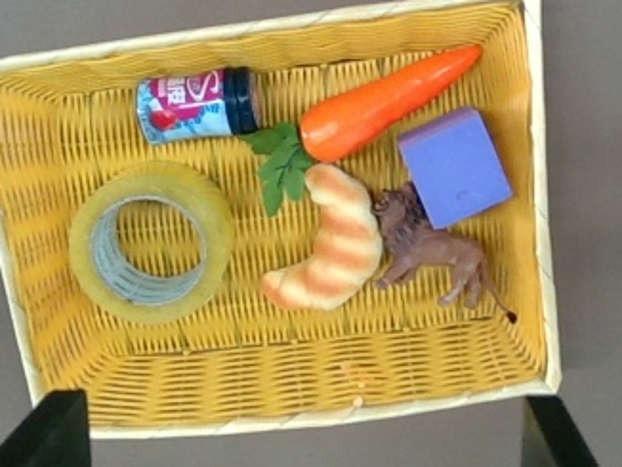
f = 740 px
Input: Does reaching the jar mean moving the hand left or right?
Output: left
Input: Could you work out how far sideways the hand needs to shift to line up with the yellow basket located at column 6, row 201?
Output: 9.3 in left
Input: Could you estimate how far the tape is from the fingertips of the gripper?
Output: 17.3 in
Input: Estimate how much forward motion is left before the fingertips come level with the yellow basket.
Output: 14.0 in
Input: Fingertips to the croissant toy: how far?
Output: 15.0 in
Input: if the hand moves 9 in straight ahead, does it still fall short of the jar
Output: yes
